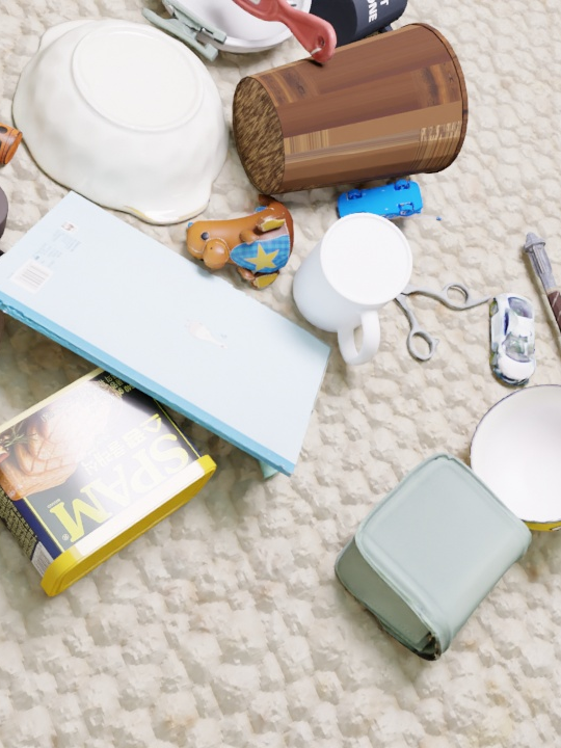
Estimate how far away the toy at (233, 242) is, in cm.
80.2
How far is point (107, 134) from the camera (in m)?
0.77
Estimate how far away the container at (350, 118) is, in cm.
83.0
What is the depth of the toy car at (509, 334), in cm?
85.1
